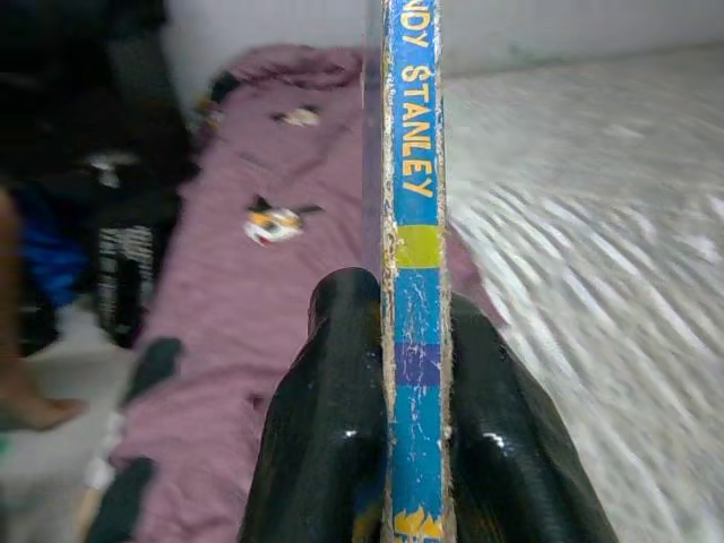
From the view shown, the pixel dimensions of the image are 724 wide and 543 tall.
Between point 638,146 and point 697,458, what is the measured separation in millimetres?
673

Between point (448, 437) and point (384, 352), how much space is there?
0.046 feet

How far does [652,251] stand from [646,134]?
43.5cm

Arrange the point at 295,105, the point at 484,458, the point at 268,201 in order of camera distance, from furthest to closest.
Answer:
the point at 295,105 > the point at 268,201 > the point at 484,458

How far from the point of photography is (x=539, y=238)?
654 mm

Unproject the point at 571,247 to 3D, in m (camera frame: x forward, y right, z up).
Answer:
(0.629, 0.285, 0.031)

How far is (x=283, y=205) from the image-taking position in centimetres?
76.6

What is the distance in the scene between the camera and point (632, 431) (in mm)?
400

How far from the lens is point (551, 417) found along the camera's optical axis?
0.062 metres

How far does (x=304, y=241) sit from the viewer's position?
67.4 cm

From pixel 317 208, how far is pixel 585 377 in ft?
1.521

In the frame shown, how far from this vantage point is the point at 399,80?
7.4 cm

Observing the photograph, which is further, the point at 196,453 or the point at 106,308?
the point at 106,308

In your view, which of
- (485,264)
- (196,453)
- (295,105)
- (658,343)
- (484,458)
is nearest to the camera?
(484,458)

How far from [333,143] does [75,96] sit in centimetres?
53.1

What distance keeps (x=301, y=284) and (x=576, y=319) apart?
1.078 ft

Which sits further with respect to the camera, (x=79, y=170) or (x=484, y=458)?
(x=79, y=170)

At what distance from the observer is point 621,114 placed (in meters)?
1.004

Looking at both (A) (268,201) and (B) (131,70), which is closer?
(A) (268,201)

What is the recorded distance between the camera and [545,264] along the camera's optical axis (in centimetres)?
60.4

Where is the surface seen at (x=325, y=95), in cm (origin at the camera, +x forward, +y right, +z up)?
(120.6, -10.1, 45.7)

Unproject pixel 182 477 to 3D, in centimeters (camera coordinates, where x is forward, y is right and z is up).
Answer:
(36.6, -14.5, -16.6)

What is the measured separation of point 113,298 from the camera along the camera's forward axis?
104.4 centimetres
